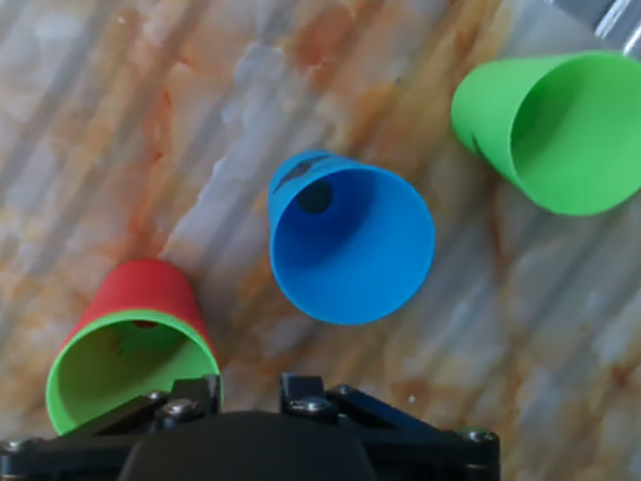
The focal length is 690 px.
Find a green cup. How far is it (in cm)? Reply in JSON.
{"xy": [561, 116], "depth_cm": 37.9}
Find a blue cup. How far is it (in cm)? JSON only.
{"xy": [350, 213], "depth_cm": 39.6}
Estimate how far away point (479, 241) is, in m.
0.417
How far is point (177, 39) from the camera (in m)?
0.368
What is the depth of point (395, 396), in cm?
43.8
